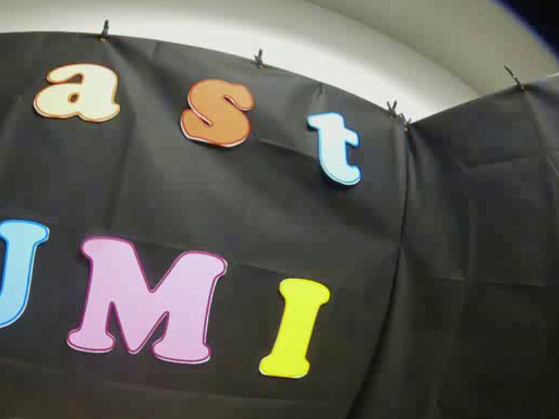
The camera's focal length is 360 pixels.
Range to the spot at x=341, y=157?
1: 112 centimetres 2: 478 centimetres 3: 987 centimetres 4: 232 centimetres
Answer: 1
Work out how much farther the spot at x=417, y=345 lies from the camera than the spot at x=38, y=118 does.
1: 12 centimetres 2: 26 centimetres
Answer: 2
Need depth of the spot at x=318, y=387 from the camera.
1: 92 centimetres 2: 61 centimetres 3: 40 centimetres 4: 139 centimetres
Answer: 1
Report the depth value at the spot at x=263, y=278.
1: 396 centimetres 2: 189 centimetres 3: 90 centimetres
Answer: 3
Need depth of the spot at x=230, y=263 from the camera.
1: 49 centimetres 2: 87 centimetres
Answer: 2
